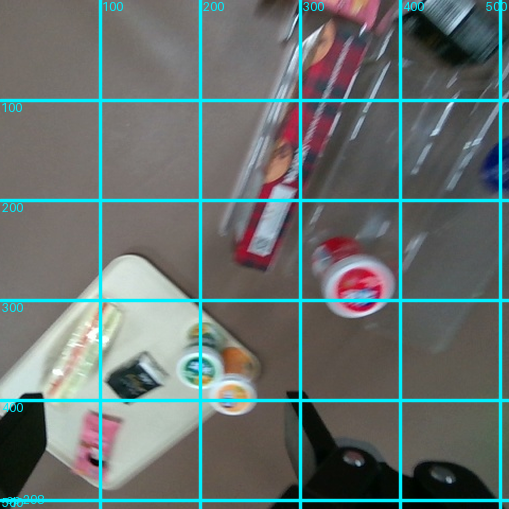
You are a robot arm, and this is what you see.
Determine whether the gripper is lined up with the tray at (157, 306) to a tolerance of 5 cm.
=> no
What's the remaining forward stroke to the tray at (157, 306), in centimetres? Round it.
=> 42 cm
